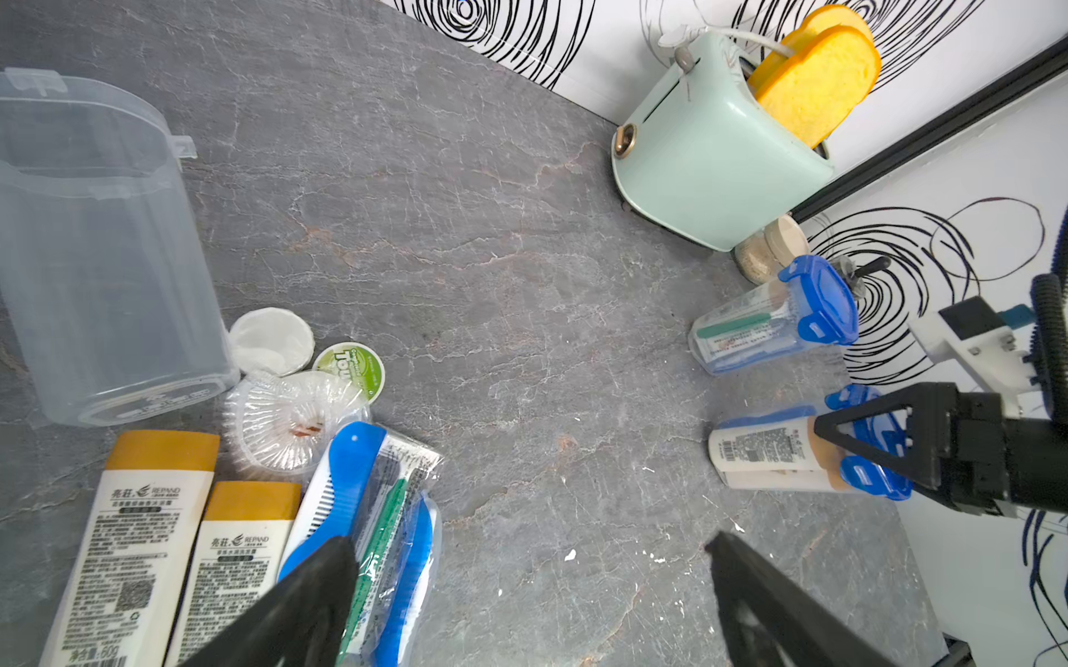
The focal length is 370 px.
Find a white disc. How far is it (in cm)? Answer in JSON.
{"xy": [271, 341], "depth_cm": 24.1}
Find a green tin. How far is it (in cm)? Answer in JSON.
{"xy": [350, 370], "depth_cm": 25.7}
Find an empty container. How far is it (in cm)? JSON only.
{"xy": [103, 260], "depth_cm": 17.8}
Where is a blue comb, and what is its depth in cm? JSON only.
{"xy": [341, 474], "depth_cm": 22.3}
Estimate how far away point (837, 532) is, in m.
0.490
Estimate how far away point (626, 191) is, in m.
0.468
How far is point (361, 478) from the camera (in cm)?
22.7
